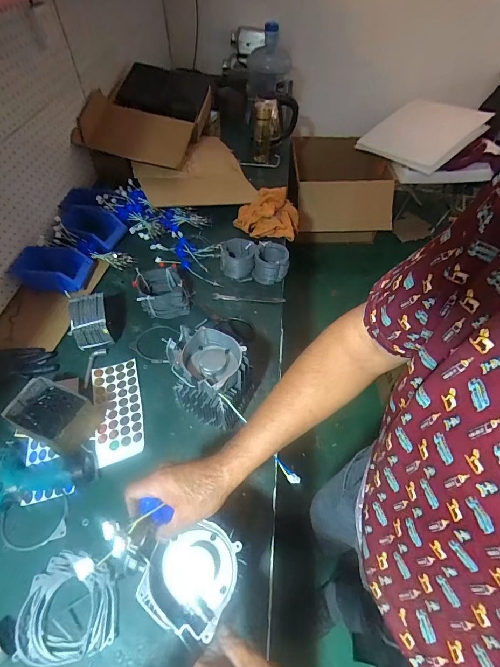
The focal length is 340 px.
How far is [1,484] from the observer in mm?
623

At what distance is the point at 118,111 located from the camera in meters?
1.265

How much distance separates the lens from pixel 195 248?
1069mm

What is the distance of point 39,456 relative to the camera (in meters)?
0.700

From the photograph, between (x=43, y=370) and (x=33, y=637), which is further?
(x=43, y=370)

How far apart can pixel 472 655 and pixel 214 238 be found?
1.112 metres

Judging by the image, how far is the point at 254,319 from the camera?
95.0cm

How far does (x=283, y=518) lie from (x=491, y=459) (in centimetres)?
130.6

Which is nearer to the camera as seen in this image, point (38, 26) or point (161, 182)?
point (38, 26)

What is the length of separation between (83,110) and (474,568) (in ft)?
5.430

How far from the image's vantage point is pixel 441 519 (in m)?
0.246

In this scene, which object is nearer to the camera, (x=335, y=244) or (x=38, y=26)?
(x=38, y=26)

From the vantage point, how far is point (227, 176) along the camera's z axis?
4.285 feet

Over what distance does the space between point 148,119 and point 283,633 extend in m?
1.829

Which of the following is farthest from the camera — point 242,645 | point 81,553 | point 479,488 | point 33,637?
point 81,553

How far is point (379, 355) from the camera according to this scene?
14.83 inches

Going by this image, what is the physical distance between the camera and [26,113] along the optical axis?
1.268 meters

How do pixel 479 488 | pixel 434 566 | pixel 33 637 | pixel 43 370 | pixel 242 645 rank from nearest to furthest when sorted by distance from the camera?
pixel 479 488 < pixel 434 566 < pixel 242 645 < pixel 33 637 < pixel 43 370

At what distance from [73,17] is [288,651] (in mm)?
2027

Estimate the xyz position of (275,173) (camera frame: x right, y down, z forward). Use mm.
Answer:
(107, -685, 1450)

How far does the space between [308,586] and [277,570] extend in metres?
0.117

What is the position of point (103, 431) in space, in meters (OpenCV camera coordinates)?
(-0.318, 0.212, 0.736)

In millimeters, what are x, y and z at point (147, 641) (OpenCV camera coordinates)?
(-160, 482, 531)
